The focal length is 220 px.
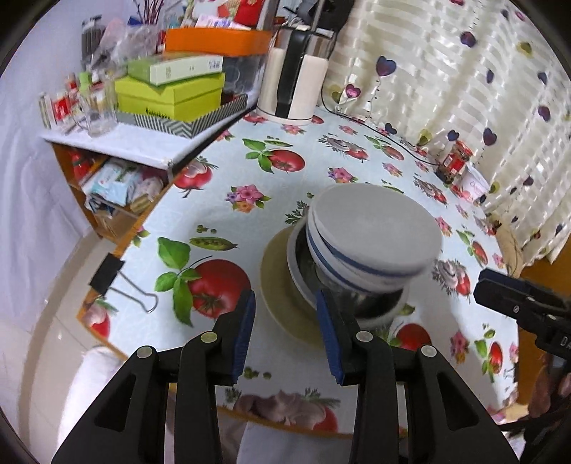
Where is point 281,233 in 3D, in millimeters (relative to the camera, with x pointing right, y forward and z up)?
(-2, 228, 7)

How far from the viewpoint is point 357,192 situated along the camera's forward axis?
0.597 feet

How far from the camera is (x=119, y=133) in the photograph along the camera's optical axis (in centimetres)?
34.8

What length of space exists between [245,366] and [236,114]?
1.727ft

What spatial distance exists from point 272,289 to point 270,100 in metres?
0.427

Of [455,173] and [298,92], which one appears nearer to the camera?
[298,92]

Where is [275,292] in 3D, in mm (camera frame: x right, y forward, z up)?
(-8, 188, -46)

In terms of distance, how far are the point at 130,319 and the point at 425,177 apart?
2.220 ft

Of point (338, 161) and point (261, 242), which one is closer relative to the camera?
point (261, 242)

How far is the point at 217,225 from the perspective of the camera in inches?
10.35

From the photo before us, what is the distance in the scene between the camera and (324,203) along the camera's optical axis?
6.65 inches

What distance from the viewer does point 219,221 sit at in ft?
0.878

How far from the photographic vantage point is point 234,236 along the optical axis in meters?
0.259

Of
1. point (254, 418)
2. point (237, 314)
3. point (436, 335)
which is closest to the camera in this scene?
point (237, 314)

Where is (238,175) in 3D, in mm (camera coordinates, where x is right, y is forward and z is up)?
(-70, 324, 100)

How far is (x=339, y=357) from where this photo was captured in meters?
0.070

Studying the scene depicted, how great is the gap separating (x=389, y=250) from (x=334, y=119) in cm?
56.3

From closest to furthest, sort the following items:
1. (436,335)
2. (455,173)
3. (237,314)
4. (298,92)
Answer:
(237,314), (436,335), (298,92), (455,173)

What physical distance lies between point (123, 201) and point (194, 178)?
424mm

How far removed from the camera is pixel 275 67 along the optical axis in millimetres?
354

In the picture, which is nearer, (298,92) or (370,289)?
(370,289)

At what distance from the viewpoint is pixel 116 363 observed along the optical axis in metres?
0.143

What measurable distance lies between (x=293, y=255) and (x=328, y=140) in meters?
0.372
